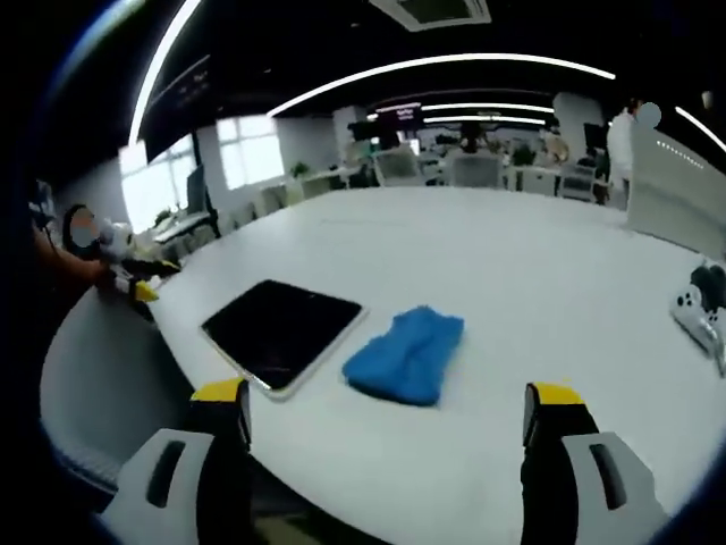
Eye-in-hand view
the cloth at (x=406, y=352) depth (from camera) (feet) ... 0.7
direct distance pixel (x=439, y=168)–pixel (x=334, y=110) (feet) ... 15.6
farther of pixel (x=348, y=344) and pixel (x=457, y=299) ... pixel (x=457, y=299)
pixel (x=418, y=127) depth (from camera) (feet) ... 8.6
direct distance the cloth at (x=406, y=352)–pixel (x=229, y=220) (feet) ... 16.6
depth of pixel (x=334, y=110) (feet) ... 17.9
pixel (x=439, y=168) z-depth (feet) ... 8.6
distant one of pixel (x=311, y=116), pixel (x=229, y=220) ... pixel (x=311, y=116)
